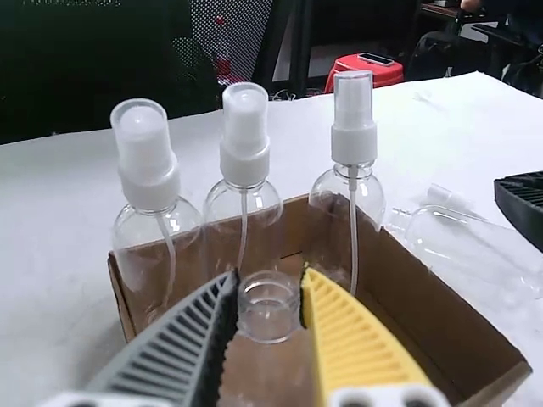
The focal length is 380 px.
Operator: Measure the surface at (364, 135) to the surface at (158, 59), straight line. Round it.
Robot: 19 inches
Operator: Ranking the surface at (509, 323) and the surface at (444, 218) by distance from the camera, which comes out farther?
Robot: The surface at (444, 218)
Operator: From where this photo was taken, how far away is the surface at (31, 101)? Round it.
Robot: 22 inches
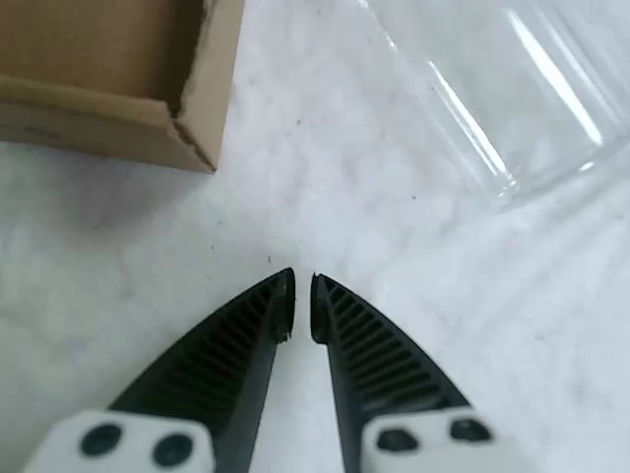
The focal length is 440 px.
Operator: Measure the surface at (581, 93) to the surface at (518, 339), straight line. Round it.
Robot: 4 inches
Operator: From where this photo was taken, how far away is the surface at (61, 441)? Round it.
Robot: 3 inches
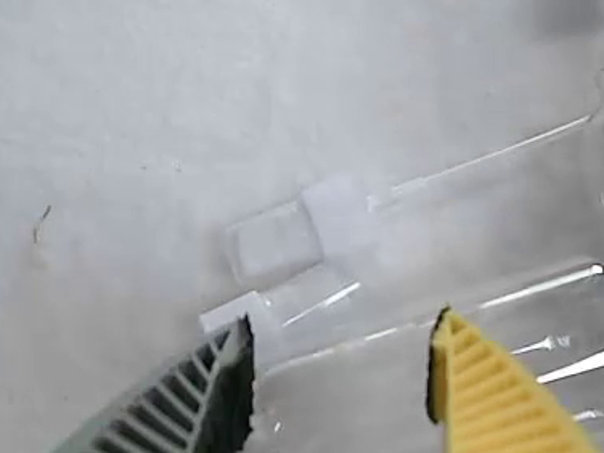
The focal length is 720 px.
Operator: Measure the surface at (296, 392) to the surface at (564, 246), straight line. Round it.
Robot: 3 inches
Operator: From where this photo was taken, how far away is the surface at (519, 211)? Round it.
Robot: 8 inches
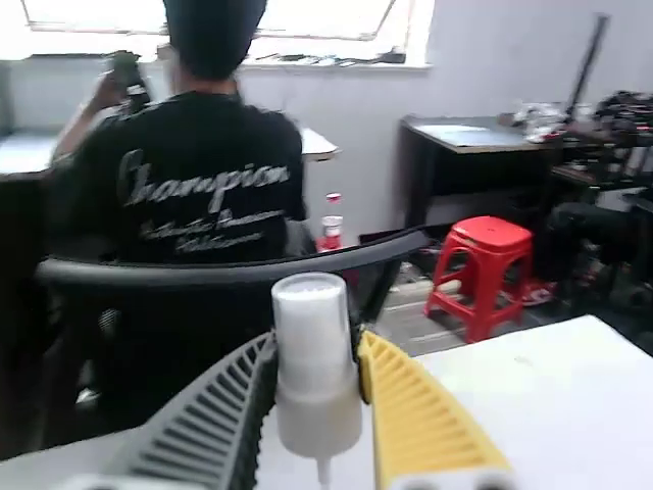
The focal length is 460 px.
Operator: Measure the surface at (526, 35) to the surface at (317, 32), straight line. Round it.
Robot: 46 inches
Operator: From where this photo was taken, how far away is the surface at (526, 35)? Round it.
Robot: 100 inches
